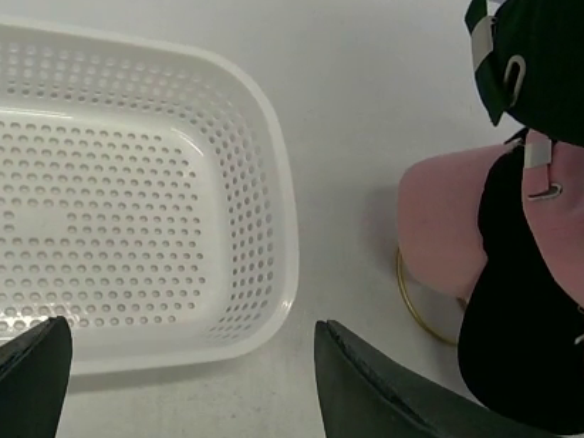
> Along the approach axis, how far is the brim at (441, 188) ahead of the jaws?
Around 27.2 cm.
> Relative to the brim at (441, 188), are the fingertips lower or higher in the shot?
Lower.
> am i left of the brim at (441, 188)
Yep.
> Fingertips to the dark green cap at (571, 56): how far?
Around 18.8 cm.
